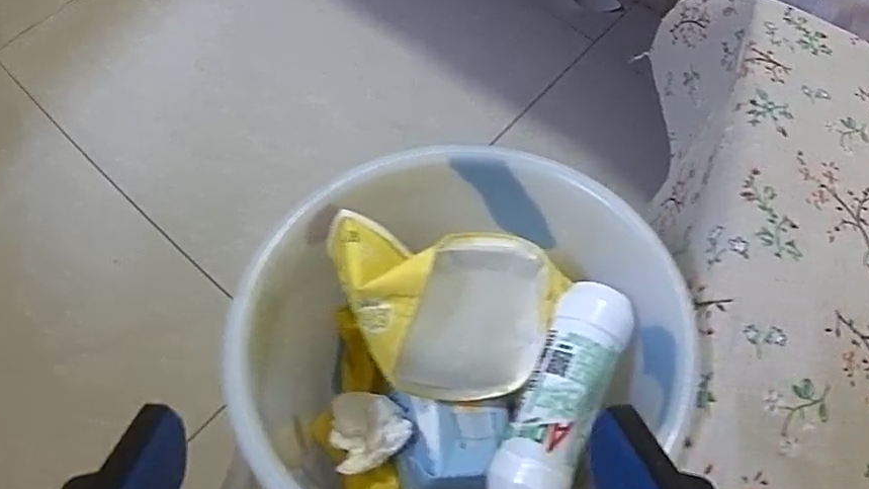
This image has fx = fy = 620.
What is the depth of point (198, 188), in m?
0.614
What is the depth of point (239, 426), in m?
0.216
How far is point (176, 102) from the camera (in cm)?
66.7
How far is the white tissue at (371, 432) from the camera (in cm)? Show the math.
Actual span: about 3.6 cm
Edges: (371, 393), (371, 469)
Apparent span = 469 - 393 = 76 px
Distance from the camera = focal length * actual span / apparent span = 620 * 3.6 / 76 = 29.4 cm
